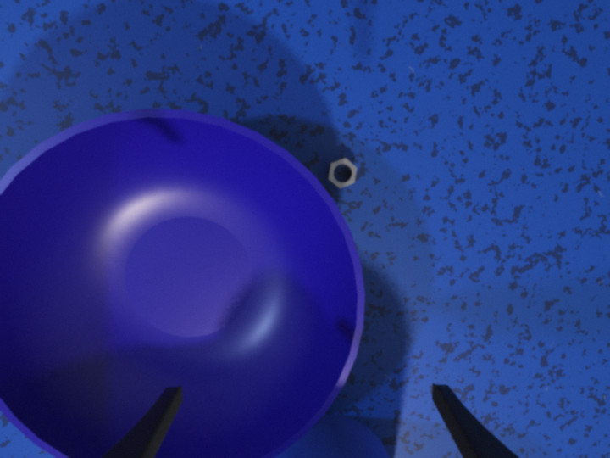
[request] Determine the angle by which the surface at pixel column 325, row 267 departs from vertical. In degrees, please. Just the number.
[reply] 35
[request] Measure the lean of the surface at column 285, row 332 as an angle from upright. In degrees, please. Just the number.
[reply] 46
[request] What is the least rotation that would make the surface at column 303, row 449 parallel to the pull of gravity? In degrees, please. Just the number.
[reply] 3
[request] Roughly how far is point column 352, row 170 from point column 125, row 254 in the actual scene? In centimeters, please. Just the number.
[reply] 11.5
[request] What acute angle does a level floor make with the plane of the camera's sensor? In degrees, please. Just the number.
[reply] 12
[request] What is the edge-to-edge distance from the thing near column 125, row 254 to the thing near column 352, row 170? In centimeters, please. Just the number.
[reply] 2.5
